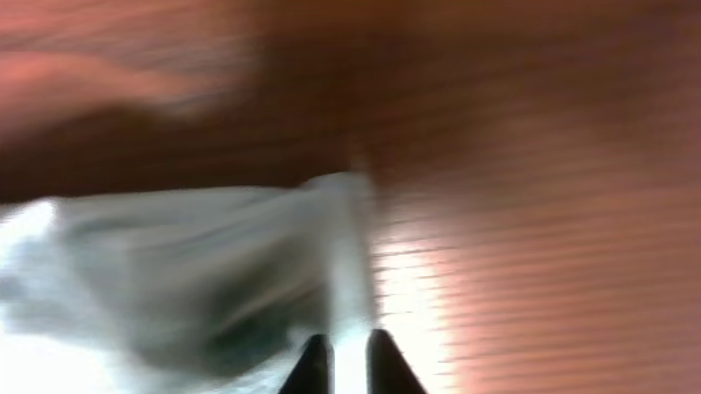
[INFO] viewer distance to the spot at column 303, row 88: 100 mm
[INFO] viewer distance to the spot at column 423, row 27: 96 mm
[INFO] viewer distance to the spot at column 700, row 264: 117 mm
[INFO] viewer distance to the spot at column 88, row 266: 113 mm
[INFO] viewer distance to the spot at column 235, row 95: 101 mm
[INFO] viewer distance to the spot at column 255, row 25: 95 mm
